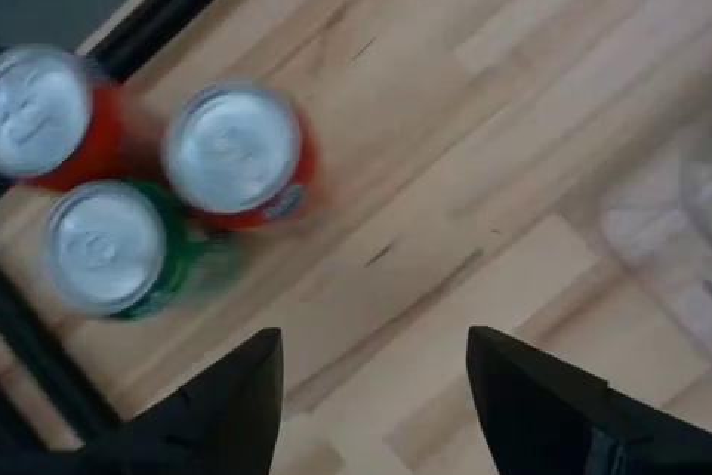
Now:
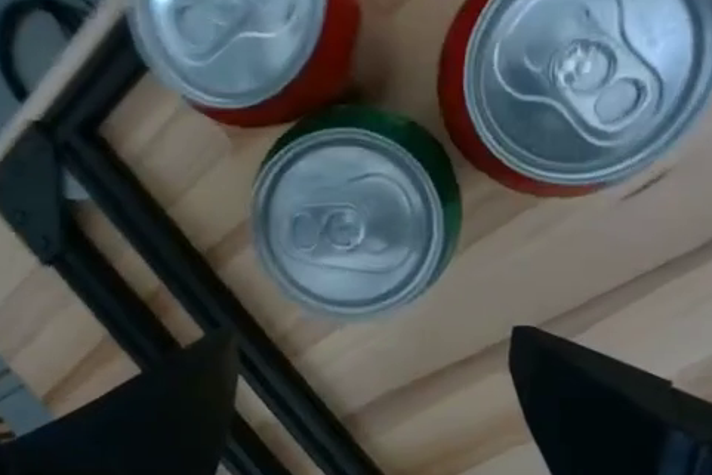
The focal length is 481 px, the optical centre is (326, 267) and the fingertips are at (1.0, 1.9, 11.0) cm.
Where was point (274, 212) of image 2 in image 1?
[59, 240]
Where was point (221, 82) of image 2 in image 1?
[30, 158]
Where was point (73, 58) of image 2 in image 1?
out of view
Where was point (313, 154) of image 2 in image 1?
[84, 201]
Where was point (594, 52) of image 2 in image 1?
[236, 140]
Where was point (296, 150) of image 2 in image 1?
[74, 198]
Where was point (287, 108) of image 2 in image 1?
[75, 176]
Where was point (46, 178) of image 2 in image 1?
out of view
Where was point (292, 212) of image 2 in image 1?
[69, 238]
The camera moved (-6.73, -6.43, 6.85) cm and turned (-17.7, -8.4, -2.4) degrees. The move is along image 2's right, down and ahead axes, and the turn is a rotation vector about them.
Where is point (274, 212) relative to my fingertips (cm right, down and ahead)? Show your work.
In image 1: (59, 240)
Lens distortion: small
Corrected for the turn = (59, 240) rotated by (17.7, 8.4, 2.4) degrees = (135, 80)
Shift in x = 135 - 274 = -139 px
Pixels from centre = 135 - 326 = -191 px
Depth = (focal length · move right - pixels from centre · move ahead) / shift = (481 · (-6.73) - (-191) · 6.85) / (-139) = (-3237.13 - (-1308.35)) / (-139) = -1928.78 / (-139) = 13.9 cm
Right of the camera = (x - centre x) · depth / focal length = (274 - 326) · 13.9 / 481 = -1.5 cm
Down from the camera = (y - centre y) · depth / focal length = (212 - 267) · 13.9 / 481 = -1.6 cm
From the fingertips = (right, down, depth) - fingertips = (-1.5, -1.6, 13.9) - (1.0, 1.9, 11.0) = (-2.5, -3.5, 2.9) cm
Between the fingers? no
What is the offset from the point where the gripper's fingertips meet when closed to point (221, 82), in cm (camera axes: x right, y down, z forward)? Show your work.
In image 1: (30, 158)
Lens distortion: small
Corrected for the turn = (30, 158) rotated by (17.7, 8.4, 2.4) degrees = (98, -12)
Shift in x = 98 - 221 = -123 px
Pixels from centre = 98 - 326 = -228 px
Depth = (focal length · move right - pixels from centre · move ahead) / shift = (481 · (-6.73) - (-228) · 6.85) / (-123) = (-3237.13 - (-1561.8)) / (-123) = -1675.33 / (-123) = 13.6 cm
Right of the camera = (x - centre x) · depth / focal length = (221 - 326) · 13.6 / 481 = -3.0 cm
Down from the camera = (y - centre y) · depth / focal length = (82 - 267) · 13.6 / 481 = -5.2 cm
From the fingertips = (right, down, depth) - fingertips = (-3.0, -5.2, 13.6) - (1.0, 1.9, 11.0) = (-4.0, -7.1, 2.6) cm
Between the fingers? no
